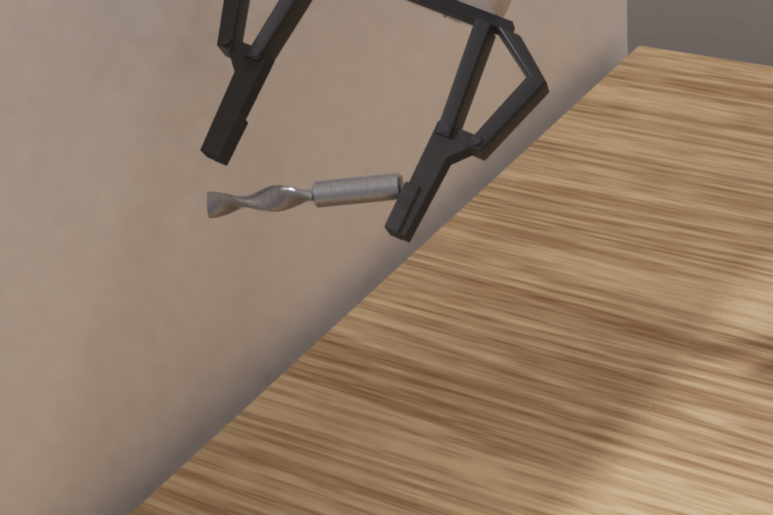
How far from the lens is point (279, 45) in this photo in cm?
76.1

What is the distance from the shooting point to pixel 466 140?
0.72 metres

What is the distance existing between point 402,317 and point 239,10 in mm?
243

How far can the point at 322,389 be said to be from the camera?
885 millimetres

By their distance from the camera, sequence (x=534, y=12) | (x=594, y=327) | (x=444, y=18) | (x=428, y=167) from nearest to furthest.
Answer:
(x=428, y=167), (x=594, y=327), (x=444, y=18), (x=534, y=12)

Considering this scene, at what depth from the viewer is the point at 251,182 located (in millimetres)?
864

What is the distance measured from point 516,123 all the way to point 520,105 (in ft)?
0.04

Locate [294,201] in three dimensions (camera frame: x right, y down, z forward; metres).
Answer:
(-0.041, -0.025, 0.738)

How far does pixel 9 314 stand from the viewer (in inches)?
28.68

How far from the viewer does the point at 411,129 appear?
3.262 ft

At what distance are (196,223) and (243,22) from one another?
0.377ft

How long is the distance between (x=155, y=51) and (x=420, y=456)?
9.30 inches

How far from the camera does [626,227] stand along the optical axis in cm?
100.1

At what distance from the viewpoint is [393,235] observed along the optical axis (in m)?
0.73

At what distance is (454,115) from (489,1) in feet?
0.17

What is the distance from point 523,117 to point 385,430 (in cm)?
19.9

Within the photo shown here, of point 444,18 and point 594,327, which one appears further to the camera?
point 444,18

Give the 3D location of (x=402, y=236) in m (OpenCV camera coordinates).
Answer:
(0.007, -0.009, 0.723)

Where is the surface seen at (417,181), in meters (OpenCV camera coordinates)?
(0.013, -0.033, 0.725)

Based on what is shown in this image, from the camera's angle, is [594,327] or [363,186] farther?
[594,327]

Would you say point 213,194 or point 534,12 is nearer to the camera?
point 213,194

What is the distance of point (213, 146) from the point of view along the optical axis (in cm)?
74.4

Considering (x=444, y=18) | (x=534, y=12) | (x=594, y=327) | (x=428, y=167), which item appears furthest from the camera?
(x=534, y=12)
